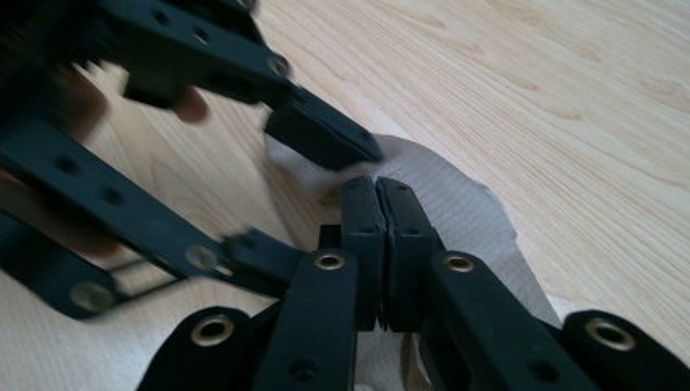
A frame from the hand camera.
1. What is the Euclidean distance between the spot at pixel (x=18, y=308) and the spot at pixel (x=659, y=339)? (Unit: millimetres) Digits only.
295
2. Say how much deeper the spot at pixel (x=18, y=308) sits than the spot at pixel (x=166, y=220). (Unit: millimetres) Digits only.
78
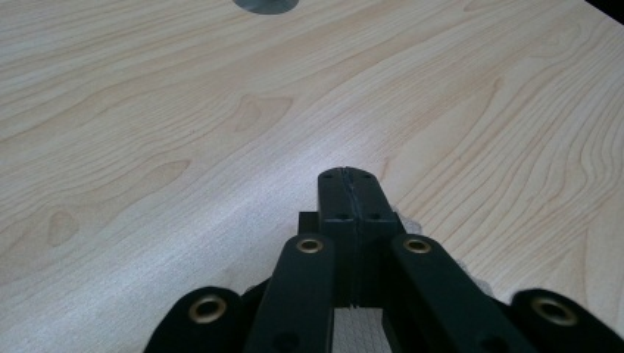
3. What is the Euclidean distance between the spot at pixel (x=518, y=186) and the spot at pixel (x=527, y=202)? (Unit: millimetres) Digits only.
10
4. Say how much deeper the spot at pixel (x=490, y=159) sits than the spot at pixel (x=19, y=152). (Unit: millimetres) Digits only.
38
